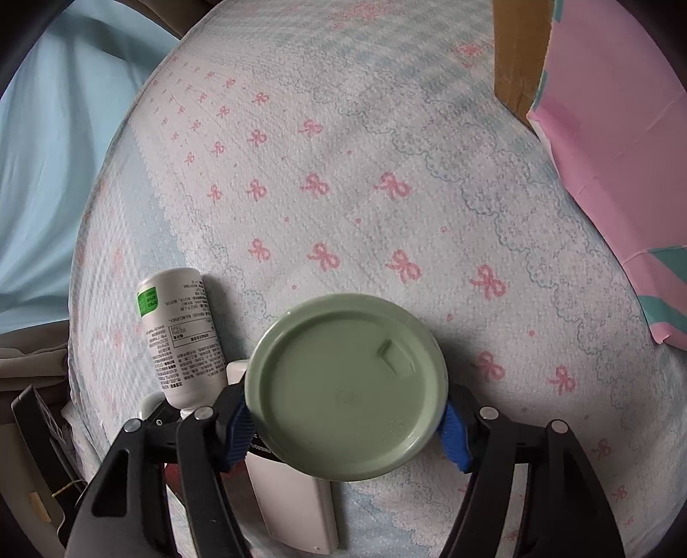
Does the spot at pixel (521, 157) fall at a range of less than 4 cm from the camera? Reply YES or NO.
NO
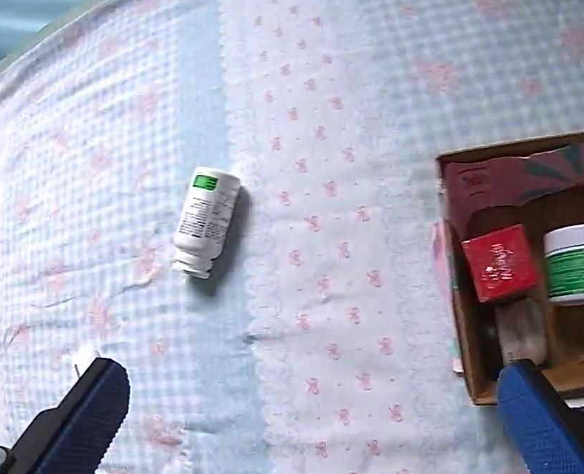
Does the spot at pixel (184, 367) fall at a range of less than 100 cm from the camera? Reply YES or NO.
YES
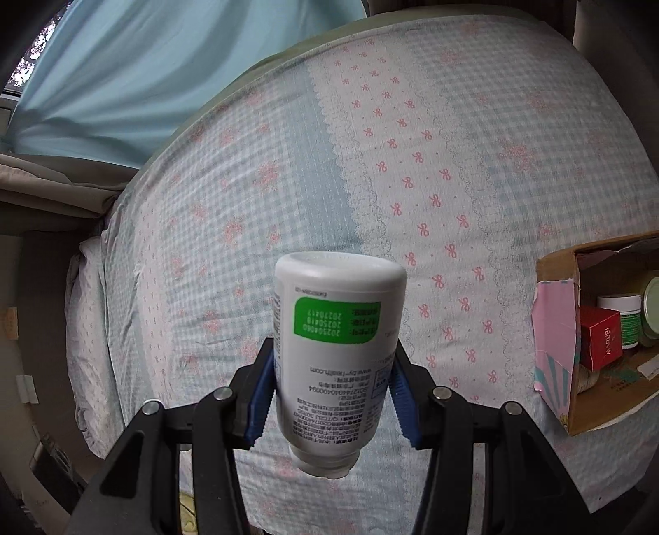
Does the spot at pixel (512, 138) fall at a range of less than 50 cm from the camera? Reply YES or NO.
YES
